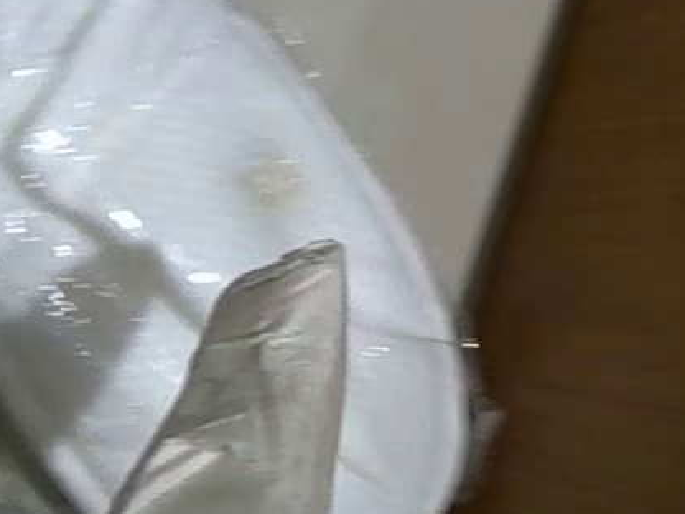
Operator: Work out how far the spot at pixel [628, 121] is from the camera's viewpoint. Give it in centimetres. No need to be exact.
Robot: 32 centimetres
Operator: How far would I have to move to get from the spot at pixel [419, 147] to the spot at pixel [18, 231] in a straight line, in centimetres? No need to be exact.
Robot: 13 centimetres
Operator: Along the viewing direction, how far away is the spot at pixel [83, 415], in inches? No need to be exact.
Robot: 10 inches
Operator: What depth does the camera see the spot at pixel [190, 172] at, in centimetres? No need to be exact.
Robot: 25 centimetres
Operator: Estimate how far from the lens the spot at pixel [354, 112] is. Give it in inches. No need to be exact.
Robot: 12 inches
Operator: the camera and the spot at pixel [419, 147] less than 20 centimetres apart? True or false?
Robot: false
